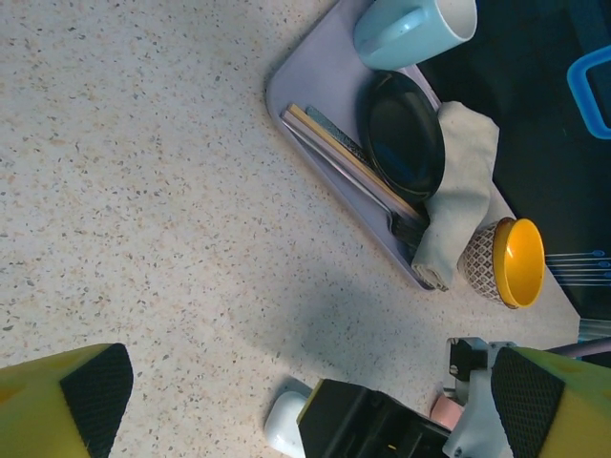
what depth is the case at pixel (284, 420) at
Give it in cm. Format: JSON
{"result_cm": 29.1}

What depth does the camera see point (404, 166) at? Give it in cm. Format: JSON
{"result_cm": 42.5}

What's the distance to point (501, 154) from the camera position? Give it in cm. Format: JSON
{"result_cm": 55.9}

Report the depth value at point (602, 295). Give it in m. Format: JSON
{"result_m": 0.739}

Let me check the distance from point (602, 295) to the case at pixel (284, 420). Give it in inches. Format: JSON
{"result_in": 29.9}

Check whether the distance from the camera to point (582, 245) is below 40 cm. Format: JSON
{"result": false}

